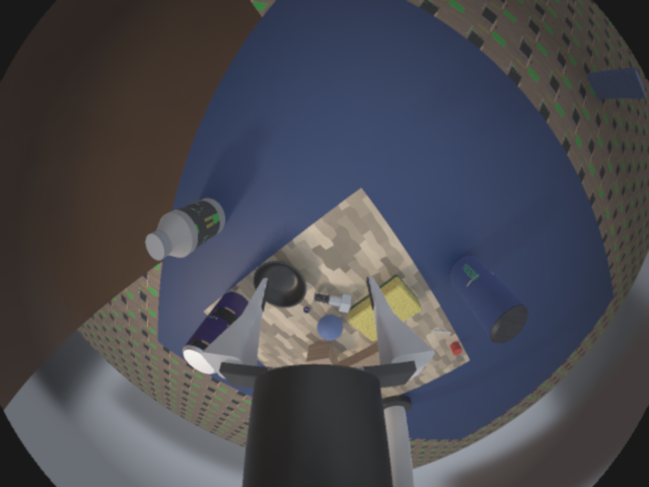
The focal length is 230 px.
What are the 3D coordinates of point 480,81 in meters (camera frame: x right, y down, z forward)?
(0.206, -0.214, 0.192)

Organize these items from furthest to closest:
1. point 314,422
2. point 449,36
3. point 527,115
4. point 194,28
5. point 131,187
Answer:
point 131,187 → point 194,28 → point 527,115 → point 449,36 → point 314,422

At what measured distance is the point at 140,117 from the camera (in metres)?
0.289

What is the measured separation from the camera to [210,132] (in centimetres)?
25.1

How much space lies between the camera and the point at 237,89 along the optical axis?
0.228 meters

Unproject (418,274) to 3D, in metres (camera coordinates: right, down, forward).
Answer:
(0.134, 0.044, 0.300)

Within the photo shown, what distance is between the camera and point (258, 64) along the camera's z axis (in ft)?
0.702

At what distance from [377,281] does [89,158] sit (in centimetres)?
53.6

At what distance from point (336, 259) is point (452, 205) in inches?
6.84

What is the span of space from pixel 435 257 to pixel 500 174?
0.509ft

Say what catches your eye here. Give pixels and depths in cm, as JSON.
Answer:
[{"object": "block", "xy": [321, 354], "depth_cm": 33.5}, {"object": "cylinder", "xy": [455, 348], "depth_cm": 33.0}, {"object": "sponge", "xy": [395, 299], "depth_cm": 28.3}, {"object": "bowl", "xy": [282, 283], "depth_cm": 31.9}, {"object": "ball", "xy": [330, 327], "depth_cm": 30.4}, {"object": "bottle", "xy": [186, 229], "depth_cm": 21.4}]

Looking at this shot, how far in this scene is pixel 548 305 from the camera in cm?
30.4

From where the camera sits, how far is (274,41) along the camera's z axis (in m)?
0.200

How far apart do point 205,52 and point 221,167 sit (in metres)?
0.355

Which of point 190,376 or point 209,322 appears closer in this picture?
point 209,322

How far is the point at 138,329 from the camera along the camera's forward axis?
167.2 cm

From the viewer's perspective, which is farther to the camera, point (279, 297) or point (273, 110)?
point (279, 297)

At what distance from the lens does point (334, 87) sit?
0.222 m
